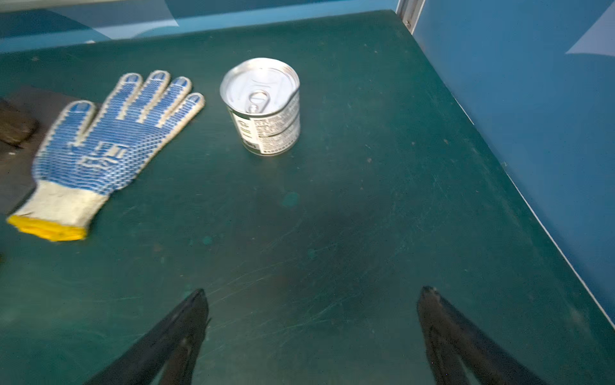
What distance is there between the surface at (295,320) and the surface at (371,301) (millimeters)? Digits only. 65
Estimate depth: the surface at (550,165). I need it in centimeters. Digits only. 21.2
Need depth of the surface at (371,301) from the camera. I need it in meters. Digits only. 0.184
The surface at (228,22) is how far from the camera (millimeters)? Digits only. 369
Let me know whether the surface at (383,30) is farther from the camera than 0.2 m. Yes
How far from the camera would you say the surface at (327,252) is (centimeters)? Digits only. 20.3
